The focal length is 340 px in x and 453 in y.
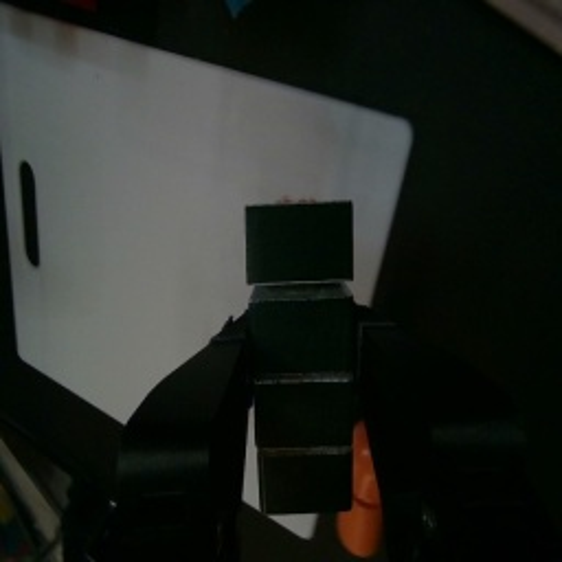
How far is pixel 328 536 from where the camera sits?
0.294 m

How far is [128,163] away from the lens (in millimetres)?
296

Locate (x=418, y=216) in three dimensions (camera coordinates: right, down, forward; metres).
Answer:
(0.087, -0.031, 0.220)

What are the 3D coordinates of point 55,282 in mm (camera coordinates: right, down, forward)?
(-245, 0, 366)

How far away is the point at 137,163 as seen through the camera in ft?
0.961

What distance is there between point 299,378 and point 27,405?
0.476 meters

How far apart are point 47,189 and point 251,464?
285 millimetres

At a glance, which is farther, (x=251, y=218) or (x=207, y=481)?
(x=251, y=218)

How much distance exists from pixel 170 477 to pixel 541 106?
0.223 meters

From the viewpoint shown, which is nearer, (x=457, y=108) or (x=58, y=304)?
(x=457, y=108)

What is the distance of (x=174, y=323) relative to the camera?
1.034 feet

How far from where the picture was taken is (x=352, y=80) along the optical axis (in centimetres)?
21.7

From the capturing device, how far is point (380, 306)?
0.242 meters

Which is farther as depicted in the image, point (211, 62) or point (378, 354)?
point (211, 62)

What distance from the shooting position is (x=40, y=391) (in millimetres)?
422

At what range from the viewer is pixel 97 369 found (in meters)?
0.371

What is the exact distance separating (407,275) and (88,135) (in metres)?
0.286

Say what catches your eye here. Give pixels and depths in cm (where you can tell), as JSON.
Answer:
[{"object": "sushi roll", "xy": [301, 352], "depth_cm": 11.6}, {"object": "board", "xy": [176, 196], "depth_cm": 28.5}, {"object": "orange toy", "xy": [363, 501]}]
